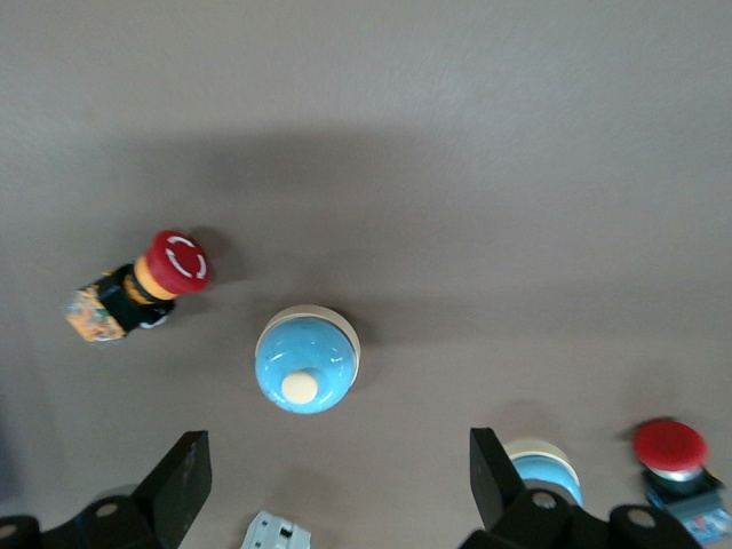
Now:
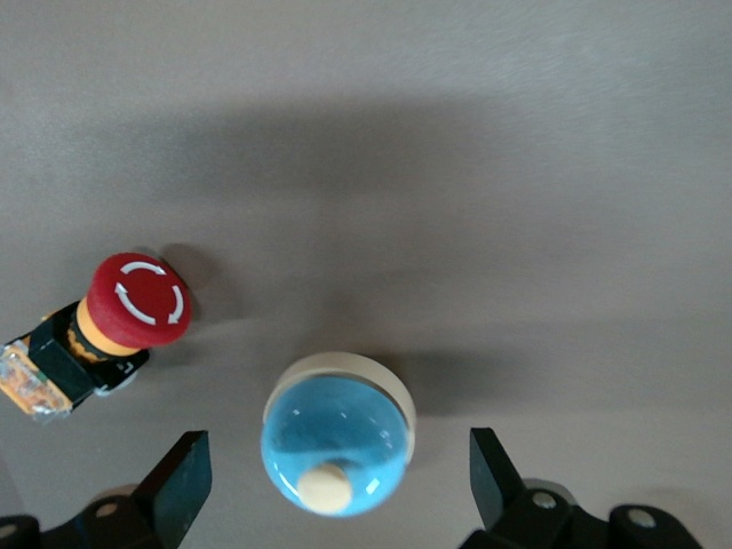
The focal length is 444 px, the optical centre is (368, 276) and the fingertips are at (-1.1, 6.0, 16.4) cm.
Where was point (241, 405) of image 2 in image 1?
[238, 343]
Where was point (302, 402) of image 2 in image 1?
[285, 333]
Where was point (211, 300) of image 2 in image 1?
[222, 266]
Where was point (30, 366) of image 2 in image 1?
[96, 305]
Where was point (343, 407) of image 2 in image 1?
[313, 337]
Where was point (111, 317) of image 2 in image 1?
[164, 270]
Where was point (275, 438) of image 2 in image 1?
[266, 356]
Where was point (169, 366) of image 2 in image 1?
[188, 314]
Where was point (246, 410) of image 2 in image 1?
[241, 347]
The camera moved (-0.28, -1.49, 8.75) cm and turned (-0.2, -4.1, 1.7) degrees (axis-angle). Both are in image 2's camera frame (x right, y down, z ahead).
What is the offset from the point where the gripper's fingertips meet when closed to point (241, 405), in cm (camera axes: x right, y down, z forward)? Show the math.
Same point in image 1: (238, 343)
Lens distortion: small
Corrected for the turn = (238, 343) rotated by (0.2, 4.1, -1.7) degrees = (274, 344)
Parallax in y = 344 − 405 = -61 px
Pixels from centre = 344 − 276 = 68 px
Depth = (focal length × move down − pixels from centre × move ahead) / parallax = (444 × (-1.49) − 68 × 8.75) / (-61) = (-661.56 − 595) / (-61) = -1256.56 / (-61) = 20.6 cm
Right of the camera = (x − centre x) × depth / focal length = (241 − 368) × 20.6 / 444 = -5.9 cm
Down from the camera = (y − centre y) × depth / focal length = (405 − 276) × 20.6 / 444 = 6.0 cm
Offset = (right, down, depth) − fingertips = (-5.9, 6.0, 20.6) − (-1.1, 6.0, 16.4) = (-4.8, 0.0, 4.2) cm
Between the fingers? no
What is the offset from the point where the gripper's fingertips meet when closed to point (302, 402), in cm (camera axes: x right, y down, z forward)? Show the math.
Same point in image 1: (285, 333)
Lens distortion: small
Corrected for the turn = (285, 333) rotated by (0.2, 4.1, -1.7) degrees = (319, 333)
Parallax in y = 333 − 402 = -69 px
Pixels from centre = 333 − 276 = 57 px
Depth = (focal length × move down − pixels from centre × move ahead) / parallax = (444 × (-1.49) − 57 × 8.75) / (-69) = (-661.56 − 498.75) / (-69) = -1160.31 / (-69) = 16.8 cm
Right of the camera = (x − centre x) × depth / focal length = (302 − 368) × 16.8 / 444 = -2.5 cm
Down from the camera = (y − centre y) × depth / focal length = (402 − 276) × 16.8 / 444 = 4.8 cm
Offset = (right, down, depth) − fingertips = (-2.5, 4.8, 16.8) − (-1.1, 6.0, 16.4) = (-1.4, -1.2, 0.4) cm
Between the fingers? maybe
